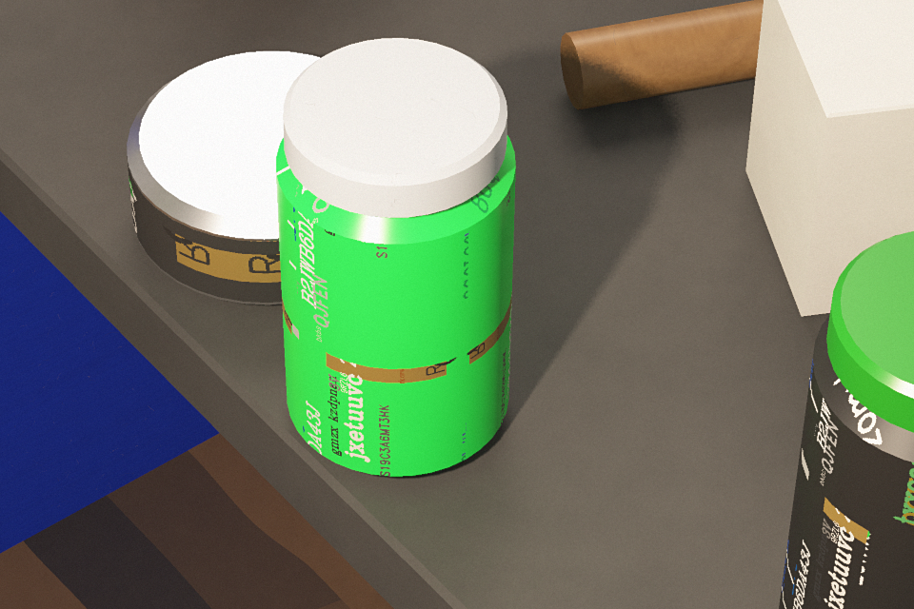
Find the depth of the jar seen at (396, 255). Use a full sentence.
The jar seen at (396, 255) has a depth from the camera of 74.4 centimetres.
From the camera, how far is point (780, 162)? Use a full sentence.
The z-distance from the camera to point (780, 162) is 86.1 centimetres.
Guess how far point (255, 268) is from the lens. Use a full sentence.
From the viewpoint of this photo, point (255, 268) is 84.5 centimetres away.
What's the depth of point (493, 147) in this frame? Use a full sentence.
Point (493, 147) has a depth from the camera of 74.2 centimetres.
how about point (450, 286), is it farther than 100 centimetres from the camera
Answer yes or no.
No.
Find the real distance, not the image one, between point (654, 90) and the jar seen at (396, 255). Use a full sentence.
The distance separating point (654, 90) and the jar seen at (396, 255) is roughly 20.0 centimetres.
Given point (654, 90) and point (882, 435), return the one closer to the camera. Use a full sentence.
For point (654, 90) versus point (882, 435), closer to the camera is point (882, 435).
